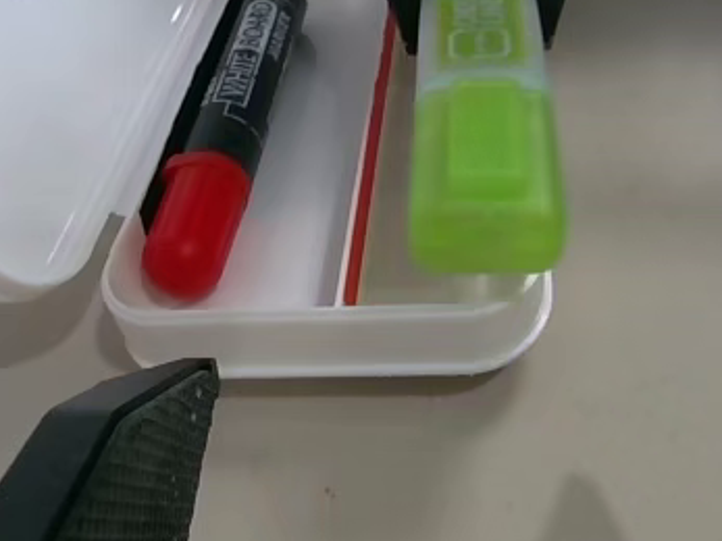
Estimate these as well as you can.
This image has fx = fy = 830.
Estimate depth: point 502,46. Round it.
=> Somewhere near 14 cm.
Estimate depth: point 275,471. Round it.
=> Somewhere near 15 cm.
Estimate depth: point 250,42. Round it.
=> Somewhere near 21 cm.
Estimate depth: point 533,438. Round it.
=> Somewhere near 14 cm.
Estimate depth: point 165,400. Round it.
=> Somewhere near 9 cm.
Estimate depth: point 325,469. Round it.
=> Somewhere near 14 cm.
